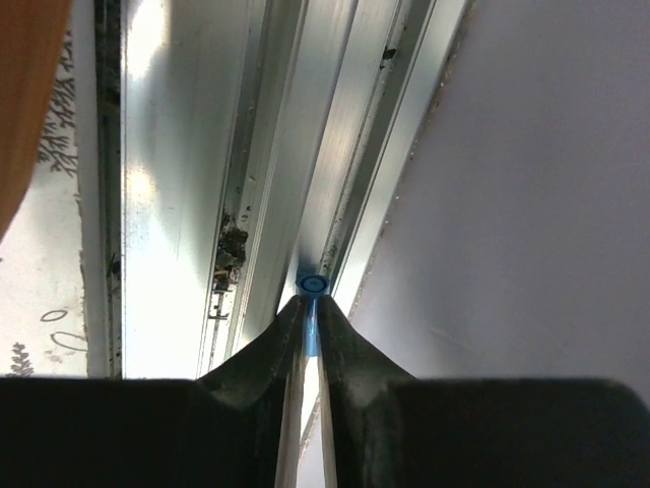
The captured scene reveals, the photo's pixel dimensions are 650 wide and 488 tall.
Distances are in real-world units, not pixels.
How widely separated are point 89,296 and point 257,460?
0.049m

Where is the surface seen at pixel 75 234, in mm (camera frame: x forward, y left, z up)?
(73, 43, 2)

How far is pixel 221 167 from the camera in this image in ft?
0.335

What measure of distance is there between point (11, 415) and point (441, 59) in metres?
0.123

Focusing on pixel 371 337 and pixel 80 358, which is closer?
pixel 80 358

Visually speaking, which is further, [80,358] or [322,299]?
[322,299]

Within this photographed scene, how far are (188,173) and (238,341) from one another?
0.204 ft

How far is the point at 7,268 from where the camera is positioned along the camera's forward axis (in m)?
0.073

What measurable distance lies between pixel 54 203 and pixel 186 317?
0.060m

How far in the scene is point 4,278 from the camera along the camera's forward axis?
2.90 inches

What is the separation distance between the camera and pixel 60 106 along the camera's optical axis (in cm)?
6.4

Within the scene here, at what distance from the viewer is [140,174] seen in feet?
0.303

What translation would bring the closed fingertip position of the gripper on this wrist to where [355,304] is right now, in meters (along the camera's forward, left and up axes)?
(0.014, -0.017, -0.002)

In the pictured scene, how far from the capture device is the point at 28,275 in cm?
7.5

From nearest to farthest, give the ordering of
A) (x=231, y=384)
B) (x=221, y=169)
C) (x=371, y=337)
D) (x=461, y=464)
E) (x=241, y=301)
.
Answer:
(x=461, y=464) → (x=231, y=384) → (x=221, y=169) → (x=241, y=301) → (x=371, y=337)

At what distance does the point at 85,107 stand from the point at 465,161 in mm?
101

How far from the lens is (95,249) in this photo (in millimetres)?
82

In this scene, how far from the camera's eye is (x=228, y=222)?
0.112 metres

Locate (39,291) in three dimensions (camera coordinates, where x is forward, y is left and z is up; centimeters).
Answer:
(7.7, 5.2, -0.9)

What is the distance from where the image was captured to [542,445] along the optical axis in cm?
3.1

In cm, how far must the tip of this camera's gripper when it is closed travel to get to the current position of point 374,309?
2.6

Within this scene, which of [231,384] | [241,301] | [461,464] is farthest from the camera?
[241,301]

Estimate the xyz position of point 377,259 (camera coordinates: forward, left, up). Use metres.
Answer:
(0.153, -0.018, -0.005)

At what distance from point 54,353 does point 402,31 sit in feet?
0.370

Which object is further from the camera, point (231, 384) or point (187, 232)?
point (187, 232)

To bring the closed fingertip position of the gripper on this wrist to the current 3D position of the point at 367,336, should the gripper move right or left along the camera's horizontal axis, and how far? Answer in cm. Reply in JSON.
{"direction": "right", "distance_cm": 2.1}
